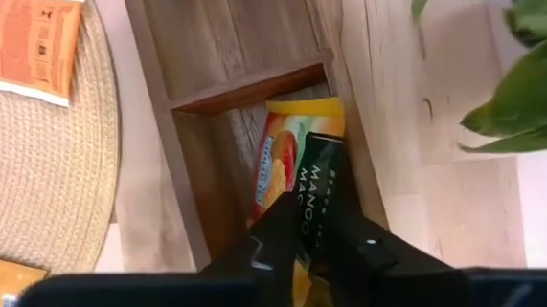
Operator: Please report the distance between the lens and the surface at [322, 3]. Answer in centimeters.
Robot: 15.9 centimeters
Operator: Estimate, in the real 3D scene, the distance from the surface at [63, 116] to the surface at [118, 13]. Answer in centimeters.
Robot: 7.0 centimeters
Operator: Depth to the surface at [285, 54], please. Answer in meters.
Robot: 0.159 meters
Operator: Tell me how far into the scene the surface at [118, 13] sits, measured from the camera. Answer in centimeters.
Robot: 18.3 centimeters
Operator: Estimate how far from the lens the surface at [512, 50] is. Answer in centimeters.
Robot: 14.3 centimeters
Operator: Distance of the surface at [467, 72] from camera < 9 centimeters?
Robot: Nope
